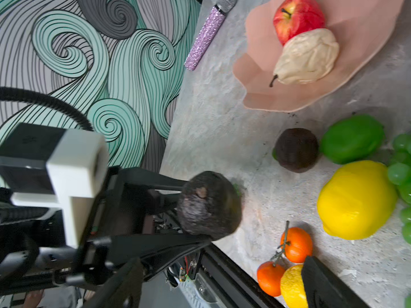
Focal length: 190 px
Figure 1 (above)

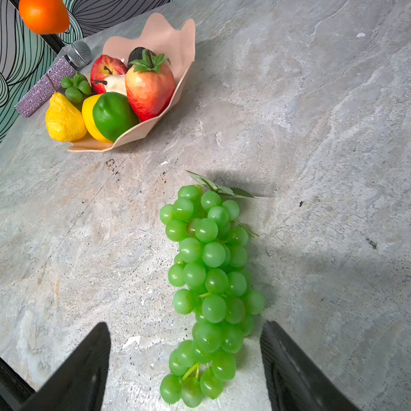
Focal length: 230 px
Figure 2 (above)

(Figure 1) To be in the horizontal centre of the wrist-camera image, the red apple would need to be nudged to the left.
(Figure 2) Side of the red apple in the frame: left.
